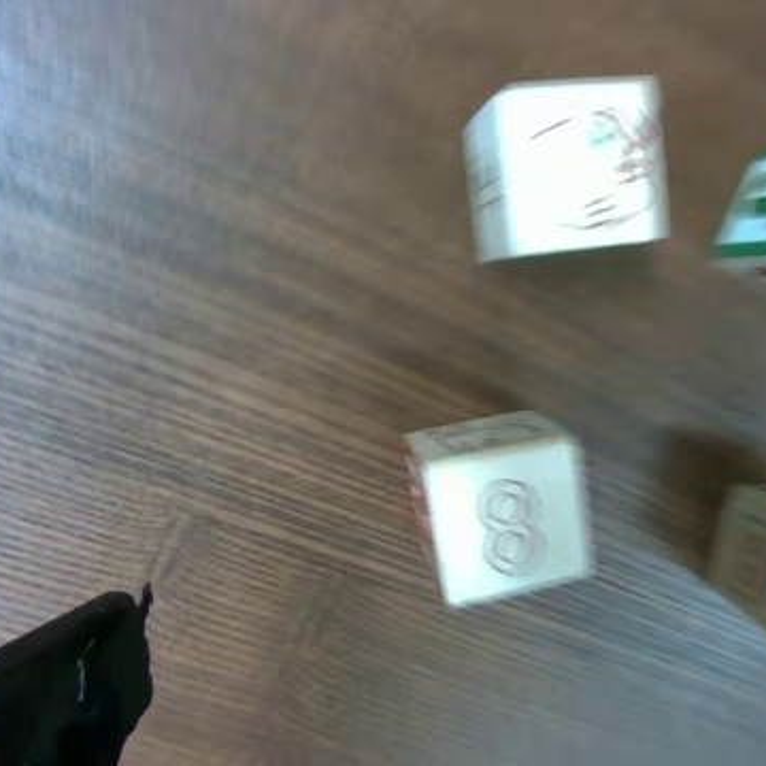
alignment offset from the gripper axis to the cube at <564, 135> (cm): 1.7 right / 5.6 up
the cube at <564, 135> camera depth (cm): 14.1
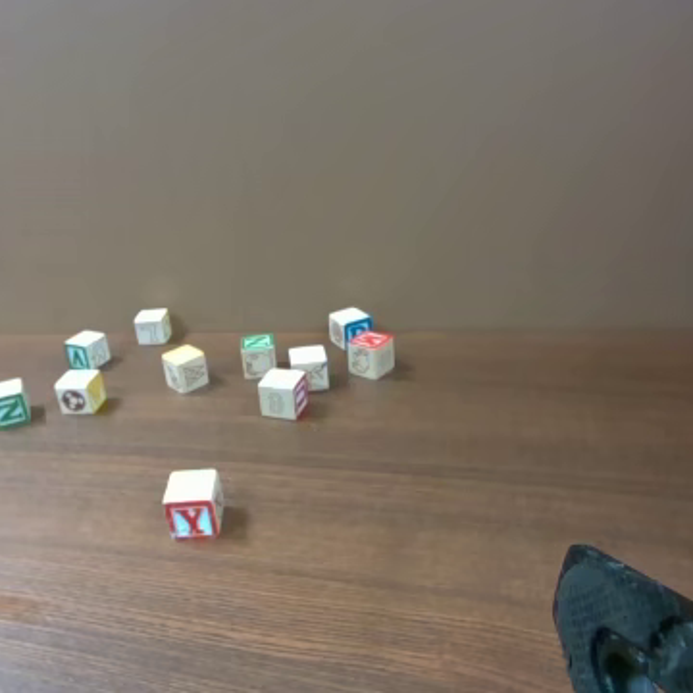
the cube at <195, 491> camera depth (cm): 38.2
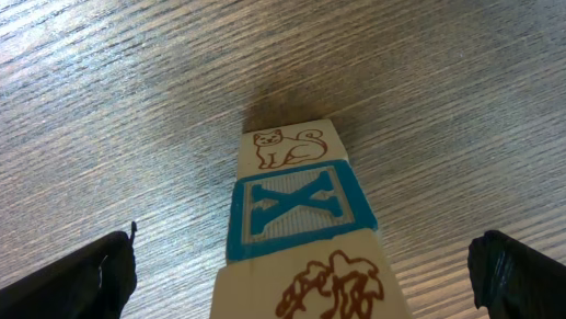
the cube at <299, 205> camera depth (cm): 7.6
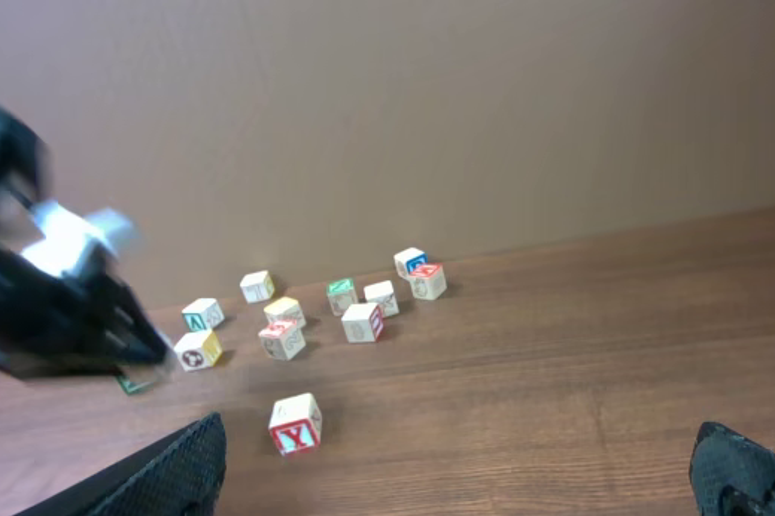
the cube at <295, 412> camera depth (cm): 37.0
